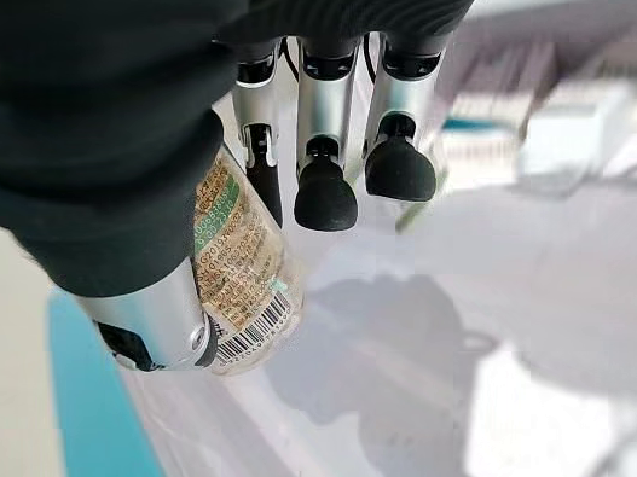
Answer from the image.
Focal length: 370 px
Are the camera and point x=103, y=109 separated by more than 80 mm?
Answer:
no
distance from camera to point x=270, y=243?
Answer:
92 mm
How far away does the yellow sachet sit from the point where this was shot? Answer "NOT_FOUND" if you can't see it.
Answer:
NOT_FOUND
